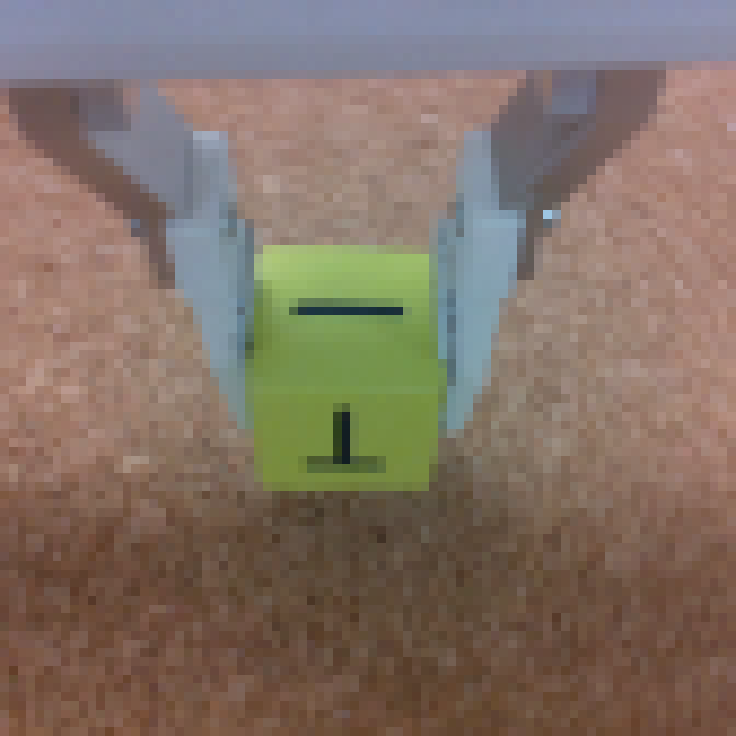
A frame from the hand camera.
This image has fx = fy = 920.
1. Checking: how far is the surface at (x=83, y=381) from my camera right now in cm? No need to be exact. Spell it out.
Twenty-two centimetres.
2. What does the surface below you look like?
It is a brownish, speckled surface that looks a bit like cork or carpet.
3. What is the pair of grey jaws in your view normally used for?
Gripping and holding objects
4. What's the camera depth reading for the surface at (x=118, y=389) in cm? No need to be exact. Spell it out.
Twenty-two centimetres.
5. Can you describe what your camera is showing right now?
My two grey gripper fingers are on either side of a yellow-green block with dark markings, above a brownish speckled surface.
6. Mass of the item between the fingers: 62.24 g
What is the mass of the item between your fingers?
62.24 g
